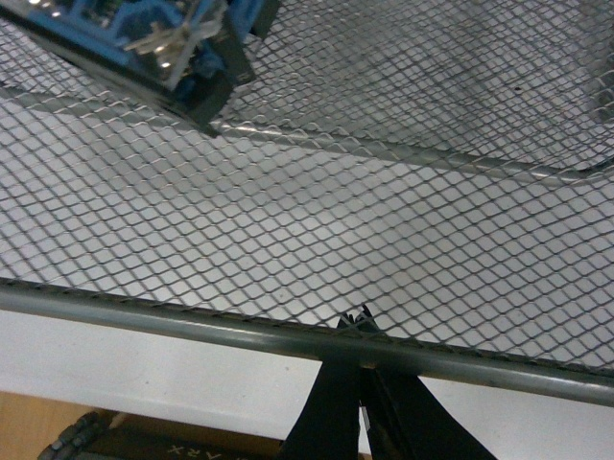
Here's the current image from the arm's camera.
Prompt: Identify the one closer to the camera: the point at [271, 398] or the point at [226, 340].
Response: the point at [226, 340]

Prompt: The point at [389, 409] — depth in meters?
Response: 0.069 m

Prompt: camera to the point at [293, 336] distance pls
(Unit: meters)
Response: 0.077 m

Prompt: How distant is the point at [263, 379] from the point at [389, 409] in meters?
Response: 0.116 m

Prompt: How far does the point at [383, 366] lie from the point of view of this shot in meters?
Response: 0.076 m

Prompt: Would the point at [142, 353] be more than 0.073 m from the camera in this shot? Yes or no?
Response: yes

